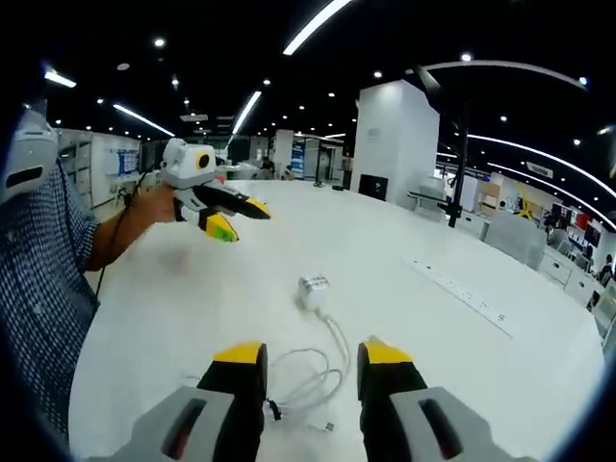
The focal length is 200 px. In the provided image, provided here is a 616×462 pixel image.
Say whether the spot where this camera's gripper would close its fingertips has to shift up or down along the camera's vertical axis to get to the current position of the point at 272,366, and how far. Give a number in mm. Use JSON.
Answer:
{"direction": "down", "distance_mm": 63}

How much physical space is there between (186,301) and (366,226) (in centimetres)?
55.5

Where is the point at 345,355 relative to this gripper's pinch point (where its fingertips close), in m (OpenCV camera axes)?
(0.025, 0.063, 0.059)

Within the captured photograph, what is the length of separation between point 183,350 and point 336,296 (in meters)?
0.214

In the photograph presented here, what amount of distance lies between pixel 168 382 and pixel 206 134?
6787 millimetres

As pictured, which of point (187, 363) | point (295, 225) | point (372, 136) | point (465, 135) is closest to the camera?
point (187, 363)

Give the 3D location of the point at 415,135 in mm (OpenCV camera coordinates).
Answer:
(1576, -1617, 2443)

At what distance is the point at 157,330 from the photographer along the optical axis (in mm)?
169

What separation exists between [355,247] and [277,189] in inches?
36.59

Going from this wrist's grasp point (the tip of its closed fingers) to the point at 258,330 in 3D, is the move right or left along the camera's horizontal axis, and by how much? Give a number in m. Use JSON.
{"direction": "left", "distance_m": 0.070}

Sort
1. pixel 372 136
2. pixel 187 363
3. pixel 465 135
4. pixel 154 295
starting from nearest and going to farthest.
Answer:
pixel 187 363, pixel 154 295, pixel 465 135, pixel 372 136

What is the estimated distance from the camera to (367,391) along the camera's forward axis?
0.065 metres

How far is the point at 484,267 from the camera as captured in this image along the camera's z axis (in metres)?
0.424

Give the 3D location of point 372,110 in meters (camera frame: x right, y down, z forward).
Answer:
(1.006, -2.168, 2.694)

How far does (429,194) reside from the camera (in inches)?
88.90

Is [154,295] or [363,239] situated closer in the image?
[154,295]

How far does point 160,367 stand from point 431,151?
375.3 centimetres

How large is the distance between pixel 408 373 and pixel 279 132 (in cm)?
648.6

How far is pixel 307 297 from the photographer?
24.3 centimetres

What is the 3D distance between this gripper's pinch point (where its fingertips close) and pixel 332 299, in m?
0.153

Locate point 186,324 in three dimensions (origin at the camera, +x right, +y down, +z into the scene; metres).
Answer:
(-0.146, 0.097, 0.192)

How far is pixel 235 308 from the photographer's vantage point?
0.775 feet

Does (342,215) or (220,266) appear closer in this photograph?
(220,266)

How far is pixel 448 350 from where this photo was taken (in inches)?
7.14

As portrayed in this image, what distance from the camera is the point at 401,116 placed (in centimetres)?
224.4

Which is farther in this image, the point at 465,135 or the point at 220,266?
the point at 465,135

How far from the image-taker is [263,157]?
5.745 meters
